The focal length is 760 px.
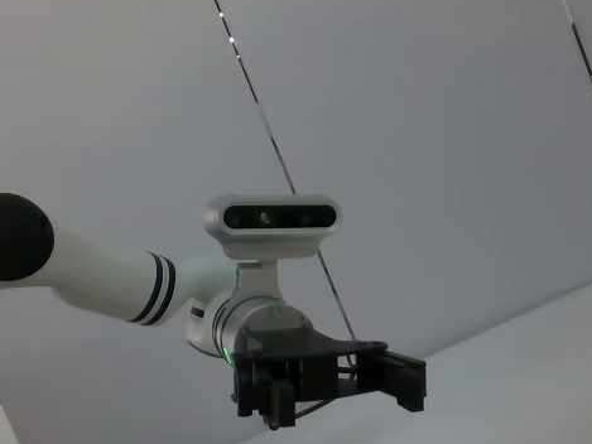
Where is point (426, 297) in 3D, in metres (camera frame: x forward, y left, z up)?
(0.961, -0.165, -0.095)

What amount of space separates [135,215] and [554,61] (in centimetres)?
55.6

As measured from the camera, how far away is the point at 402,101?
94.6cm

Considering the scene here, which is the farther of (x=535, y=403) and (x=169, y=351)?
(x=169, y=351)

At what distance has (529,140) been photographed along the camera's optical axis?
967 millimetres

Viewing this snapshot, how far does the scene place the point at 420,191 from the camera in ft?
3.133

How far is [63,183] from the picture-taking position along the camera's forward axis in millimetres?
898

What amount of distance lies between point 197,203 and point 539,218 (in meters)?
0.435

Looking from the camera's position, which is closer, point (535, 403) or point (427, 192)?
point (535, 403)

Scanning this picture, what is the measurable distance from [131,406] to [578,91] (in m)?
0.677

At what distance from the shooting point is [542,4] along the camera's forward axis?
959mm

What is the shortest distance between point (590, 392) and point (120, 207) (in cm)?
54.9

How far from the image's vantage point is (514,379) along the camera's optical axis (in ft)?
2.512

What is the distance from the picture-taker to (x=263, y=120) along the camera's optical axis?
0.927 m

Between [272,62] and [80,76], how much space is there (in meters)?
0.221

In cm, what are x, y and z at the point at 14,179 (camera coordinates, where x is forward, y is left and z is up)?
(89.1, 31.9, 4.8)

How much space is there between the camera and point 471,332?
0.968 m

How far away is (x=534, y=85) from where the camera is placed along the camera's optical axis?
964 mm

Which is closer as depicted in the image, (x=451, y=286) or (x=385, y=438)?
(x=385, y=438)

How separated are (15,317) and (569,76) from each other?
0.732 m

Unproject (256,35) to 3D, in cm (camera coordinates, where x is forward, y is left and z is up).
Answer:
(92.1, 4.6, 22.3)
